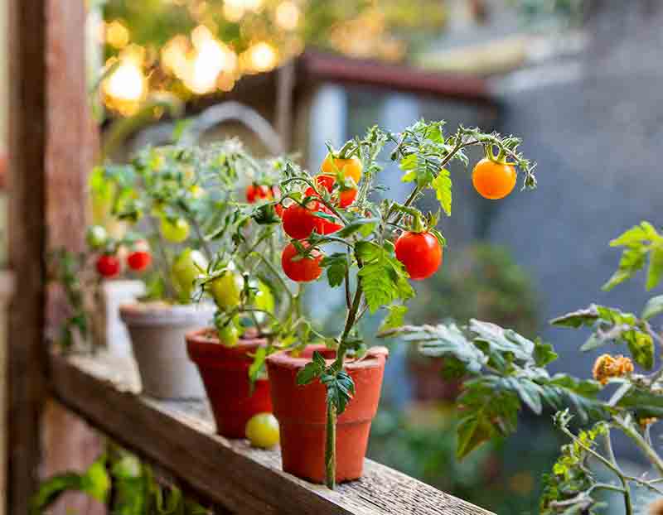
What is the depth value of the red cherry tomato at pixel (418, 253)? Around 90 cm
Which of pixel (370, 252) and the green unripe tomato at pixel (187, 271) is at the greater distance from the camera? The green unripe tomato at pixel (187, 271)
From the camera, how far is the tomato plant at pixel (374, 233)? Around 91 cm
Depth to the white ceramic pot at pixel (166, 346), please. Around 134 cm
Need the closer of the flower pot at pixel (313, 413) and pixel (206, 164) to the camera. The flower pot at pixel (313, 413)
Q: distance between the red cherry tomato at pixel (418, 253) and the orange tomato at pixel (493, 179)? Around 8 cm
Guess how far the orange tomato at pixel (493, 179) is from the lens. Around 90 cm
